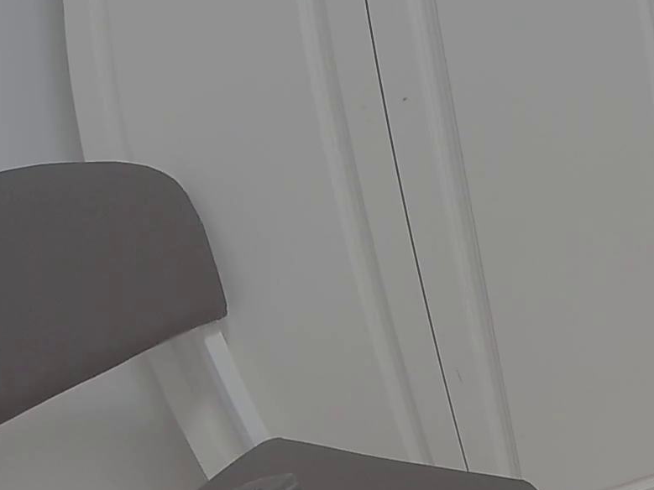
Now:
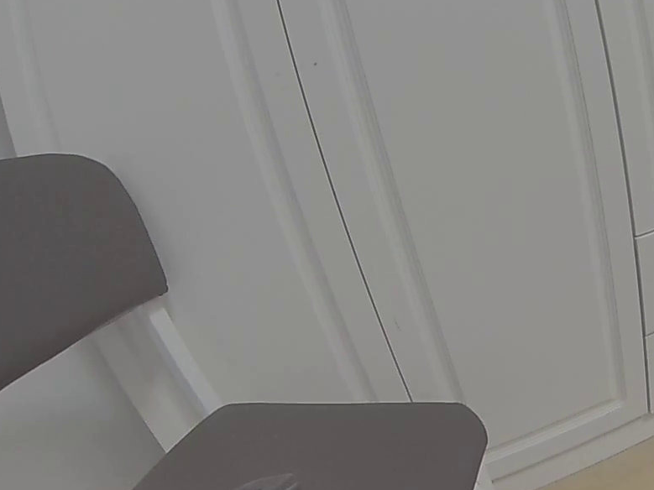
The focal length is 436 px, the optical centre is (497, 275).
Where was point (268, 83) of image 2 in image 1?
[353, 114]
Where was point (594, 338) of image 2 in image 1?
out of view
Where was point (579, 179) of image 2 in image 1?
out of view
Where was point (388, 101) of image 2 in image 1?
[477, 145]
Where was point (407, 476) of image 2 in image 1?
out of view
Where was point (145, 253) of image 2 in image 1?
[207, 274]
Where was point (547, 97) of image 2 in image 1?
[642, 156]
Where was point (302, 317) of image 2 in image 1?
[363, 359]
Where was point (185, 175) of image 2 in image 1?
[257, 200]
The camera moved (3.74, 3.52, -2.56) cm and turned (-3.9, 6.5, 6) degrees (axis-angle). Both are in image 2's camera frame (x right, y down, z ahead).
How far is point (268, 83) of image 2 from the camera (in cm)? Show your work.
In image 1: (353, 114)
Lens distortion: too large to triangulate
Depth by eye: about 44.7 cm
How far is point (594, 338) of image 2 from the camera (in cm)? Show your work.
In image 1: out of view, so can't triangulate
Depth by eye: about 70.1 cm
